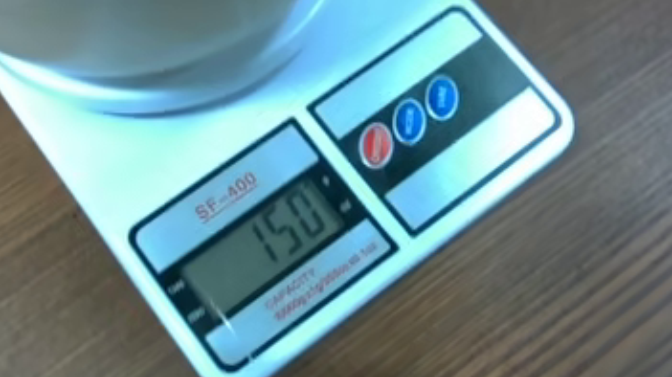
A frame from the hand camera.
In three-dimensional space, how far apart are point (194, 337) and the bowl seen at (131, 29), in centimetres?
Around 9.1 cm.
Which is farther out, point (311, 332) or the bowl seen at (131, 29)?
Point (311, 332).
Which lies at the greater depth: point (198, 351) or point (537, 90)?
Point (537, 90).
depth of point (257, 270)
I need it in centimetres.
Around 19.2 cm.
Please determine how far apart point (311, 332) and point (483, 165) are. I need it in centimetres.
Around 7.9 cm.
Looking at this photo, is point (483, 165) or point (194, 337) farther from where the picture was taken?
Point (483, 165).
